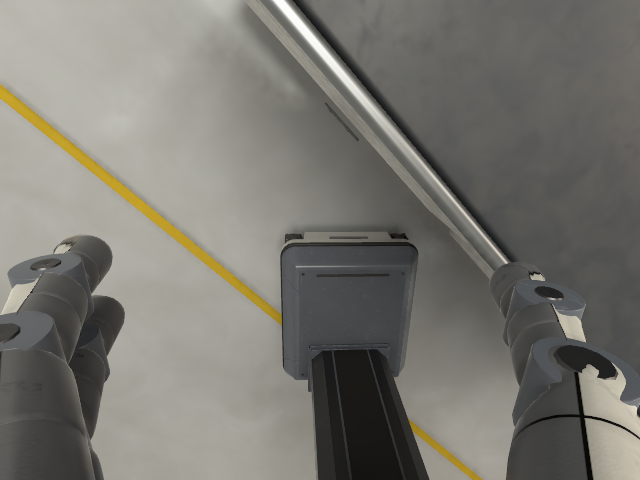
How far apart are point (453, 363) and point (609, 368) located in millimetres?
1784

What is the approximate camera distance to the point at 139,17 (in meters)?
1.100

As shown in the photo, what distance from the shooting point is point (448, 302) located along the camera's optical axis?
1.542 meters

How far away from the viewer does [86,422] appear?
83 mm

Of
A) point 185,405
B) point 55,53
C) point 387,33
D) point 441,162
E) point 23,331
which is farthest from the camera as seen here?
point 185,405

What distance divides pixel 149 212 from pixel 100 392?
53.67 inches

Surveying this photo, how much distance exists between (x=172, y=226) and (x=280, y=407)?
101.0 cm

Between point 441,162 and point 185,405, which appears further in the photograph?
point 185,405

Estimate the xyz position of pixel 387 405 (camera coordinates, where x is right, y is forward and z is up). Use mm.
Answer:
(197, 1030, -482)

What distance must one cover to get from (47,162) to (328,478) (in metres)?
1.352

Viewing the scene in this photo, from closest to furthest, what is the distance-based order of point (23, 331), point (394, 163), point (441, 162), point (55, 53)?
point (23, 331) < point (441, 162) < point (394, 163) < point (55, 53)

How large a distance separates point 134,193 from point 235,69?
57.8 cm

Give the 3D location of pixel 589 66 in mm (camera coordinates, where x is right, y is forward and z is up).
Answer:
(252, 331, 162)

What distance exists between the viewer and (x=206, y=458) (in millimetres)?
1818

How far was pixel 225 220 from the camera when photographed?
53.36 inches

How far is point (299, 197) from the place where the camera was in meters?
1.337

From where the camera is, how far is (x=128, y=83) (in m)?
1.166

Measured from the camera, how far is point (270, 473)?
188.3 cm

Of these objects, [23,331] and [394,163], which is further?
[394,163]

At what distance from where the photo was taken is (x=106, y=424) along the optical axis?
66.96 inches

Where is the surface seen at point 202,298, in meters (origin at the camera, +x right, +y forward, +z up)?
(-0.490, 1.475, -0.244)

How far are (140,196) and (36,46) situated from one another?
0.540 m
